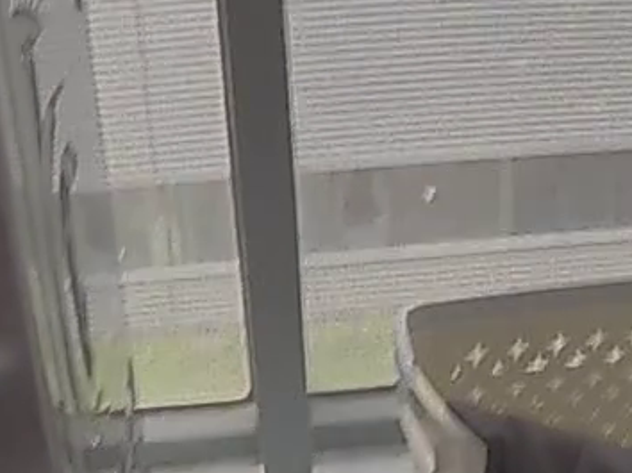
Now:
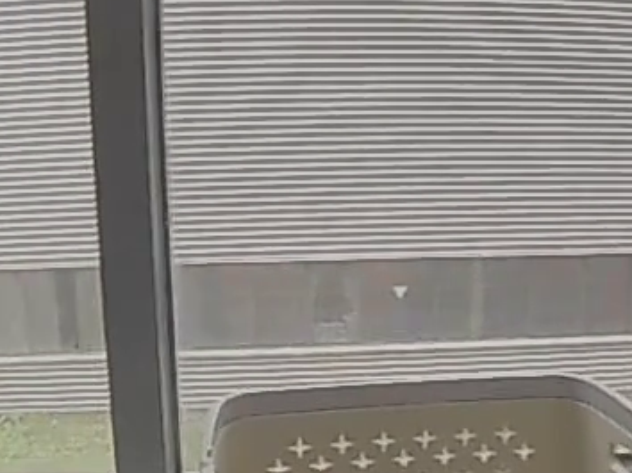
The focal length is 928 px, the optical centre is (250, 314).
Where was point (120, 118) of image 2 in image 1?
[250, 22]
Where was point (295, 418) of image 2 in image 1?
[474, 324]
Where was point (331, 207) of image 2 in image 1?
[454, 110]
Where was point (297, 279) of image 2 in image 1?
[421, 184]
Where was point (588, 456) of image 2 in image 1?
out of view
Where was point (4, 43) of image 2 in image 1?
out of view
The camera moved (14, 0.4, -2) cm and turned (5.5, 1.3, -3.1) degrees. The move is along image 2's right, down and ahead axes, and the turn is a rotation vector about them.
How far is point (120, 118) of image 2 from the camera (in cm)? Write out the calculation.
Match in image 1: (250, 22)
Lens distortion: too large to triangulate
Estimated depth ≈ 101.1 cm
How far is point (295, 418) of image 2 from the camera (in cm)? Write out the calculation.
Match in image 1: (474, 324)
Lens distortion: small
Corrected for the turn = (474, 324) rotated by (-5.5, -1.3, 3.1) degrees = (450, 425)
Disparity in x = 450 − 295 = 155 px
Pixels from centre = 450 − 250 = 200 px
Depth = (focal length × move right − pixels from centre × move ahead) / disparity = (928 × 14 − 200 × (-2)) / 155 = (12992 − (-400)) / 155 = 13392 / 155 = 86.4 cm
